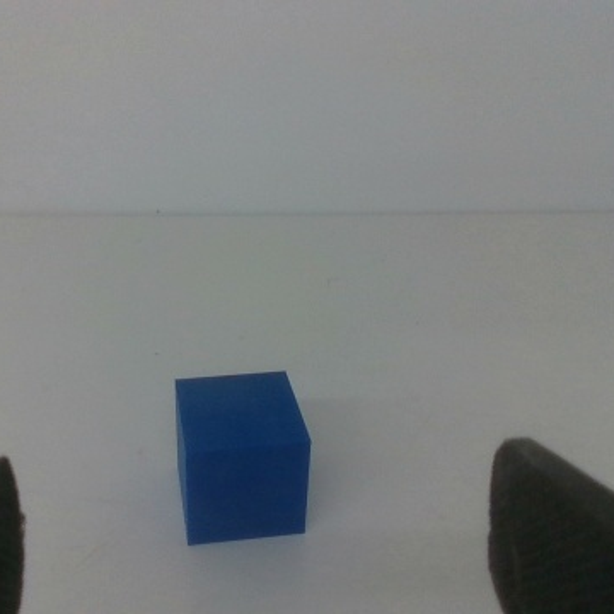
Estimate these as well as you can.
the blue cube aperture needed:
5.3 cm
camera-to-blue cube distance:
30.7 cm
